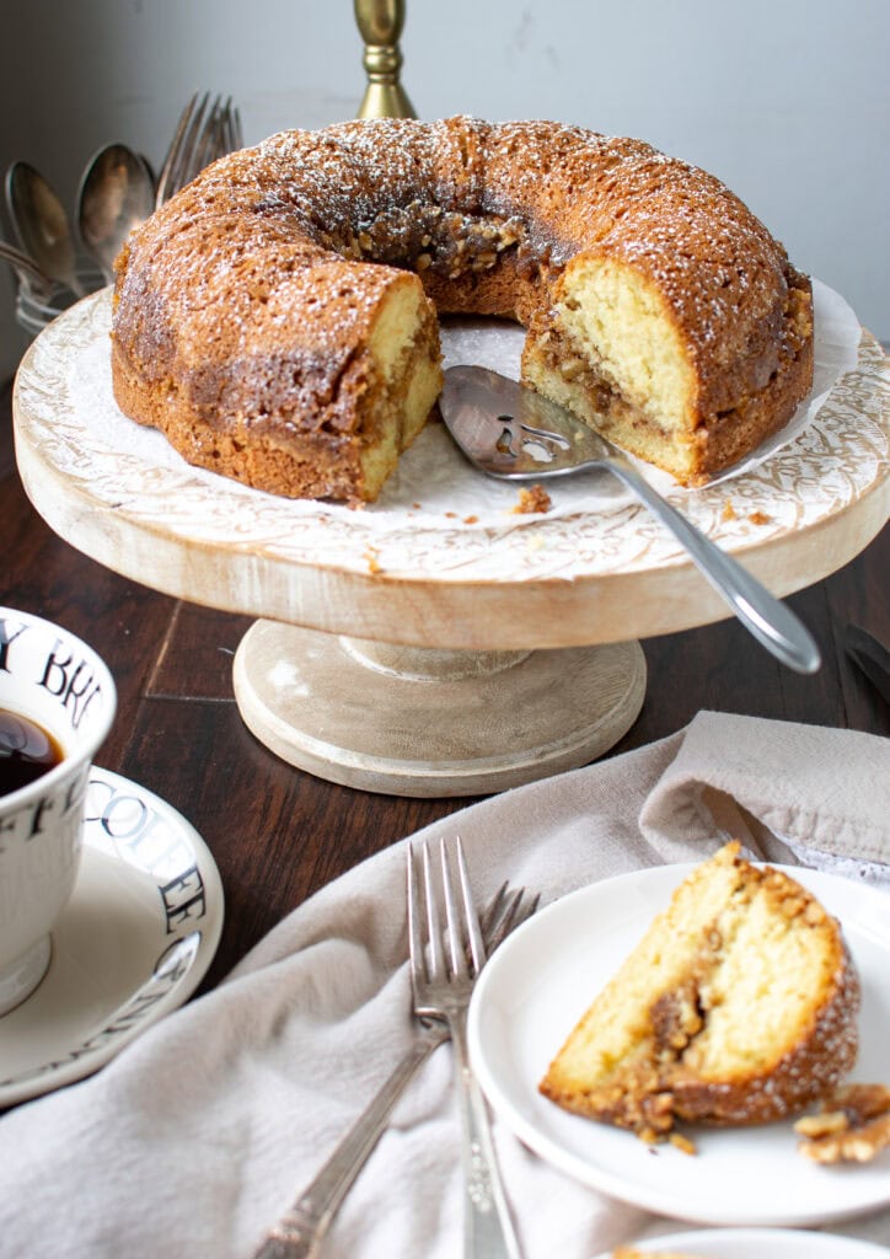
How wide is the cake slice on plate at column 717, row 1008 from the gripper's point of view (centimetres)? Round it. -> ~6 centimetres
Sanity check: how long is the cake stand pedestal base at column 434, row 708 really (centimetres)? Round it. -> ~13 centimetres
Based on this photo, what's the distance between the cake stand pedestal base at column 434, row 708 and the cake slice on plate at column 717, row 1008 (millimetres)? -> ~192 millimetres
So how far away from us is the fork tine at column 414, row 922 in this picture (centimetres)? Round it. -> ~61 centimetres
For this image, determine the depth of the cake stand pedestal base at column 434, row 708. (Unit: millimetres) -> ~721 millimetres
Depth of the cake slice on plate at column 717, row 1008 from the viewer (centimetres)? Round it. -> ~56 centimetres
